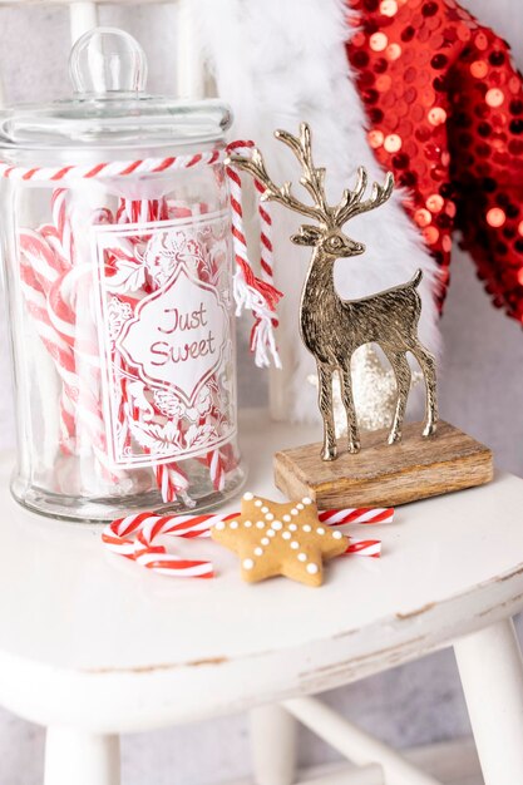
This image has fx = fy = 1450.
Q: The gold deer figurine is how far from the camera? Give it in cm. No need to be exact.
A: 72 centimeters
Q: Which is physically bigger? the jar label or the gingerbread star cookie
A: the jar label
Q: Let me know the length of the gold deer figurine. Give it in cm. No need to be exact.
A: 16 centimeters
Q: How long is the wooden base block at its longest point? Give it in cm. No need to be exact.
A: 11 centimeters
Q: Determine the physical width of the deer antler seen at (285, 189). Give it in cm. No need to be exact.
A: 4 centimeters
